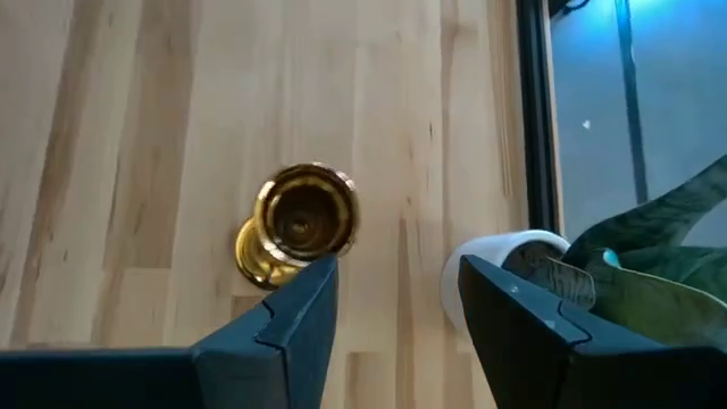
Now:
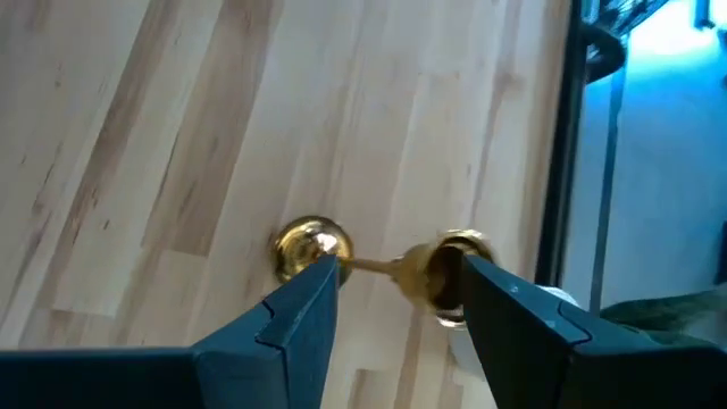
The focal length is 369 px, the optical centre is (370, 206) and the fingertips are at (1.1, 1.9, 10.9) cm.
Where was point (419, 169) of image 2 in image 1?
[375, 140]
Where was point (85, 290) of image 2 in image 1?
[56, 319]
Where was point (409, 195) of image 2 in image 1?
[369, 169]
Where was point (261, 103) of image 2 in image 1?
[196, 112]
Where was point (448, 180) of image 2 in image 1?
[409, 145]
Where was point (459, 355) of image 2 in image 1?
[457, 321]
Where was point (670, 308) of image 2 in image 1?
[647, 220]
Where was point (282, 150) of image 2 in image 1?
[227, 150]
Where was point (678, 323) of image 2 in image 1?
[664, 236]
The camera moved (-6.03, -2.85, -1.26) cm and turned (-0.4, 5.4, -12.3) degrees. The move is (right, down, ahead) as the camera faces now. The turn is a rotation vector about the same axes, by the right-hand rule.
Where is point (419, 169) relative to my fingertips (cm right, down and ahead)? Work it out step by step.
In image 1: (375, 140)
Lens distortion: small
Without the rotation = (375, 140) rotated by (0.4, -5.4, 12.3) degrees = (355, 136)
Shift in x = 355 - 419 = -64 px
Pixels from centre = 355 - 370 = -15 px
Depth = (focal length * move right - pixels from centre * move ahead) / shift = (369 * (-6.03) - (-15) * (-1.26)) / (-64) = (-2225.07 - 18.9) / (-64) = -2243.97 / (-64) = 35.1 cm
Right of the camera = (x - centre x) * depth / focal length = (419 - 370) * 35.1 / 369 = 4.7 cm
Down from the camera = (y - centre y) * depth / focal length = (169 - 206) * 35.1 / 369 = -3.5 cm
Offset = (right, down, depth) - fingertips = (4.7, -3.5, 35.1) - (1.1, 1.9, 10.9) = (3.6, -5.4, 24.2) cm
If I closed now, would that point be between the fingertips? no
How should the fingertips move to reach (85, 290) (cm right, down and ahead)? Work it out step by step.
In image 1: (56, 319)
Lens distortion: small
Without the rotation = (56, 319) rotated by (0.4, -5.4, 12.3) degrees = (-28, 247)
Shift in x = -28 - 85 = -113 px
Pixels from centre = -28 - 370 = -398 px
Depth = (focal length * move right - pixels from centre * move ahead) / shift = (369 * (-6.03) - (-398) * (-1.26)) / (-113) = (-2225.07 - 501.48) / (-113) = -2726.55 / (-113) = 24.1 cm
Right of the camera ≈ -18.9 cm
Down from the camera ≈ 5.6 cm
Offset = (right, down, depth) - fingertips = (-18.9, 5.6, 24.1) - (1.1, 1.9, 10.9) = (-20.0, 3.7, 13.2) cm
If I closed now, would that point be between the fingertips? no
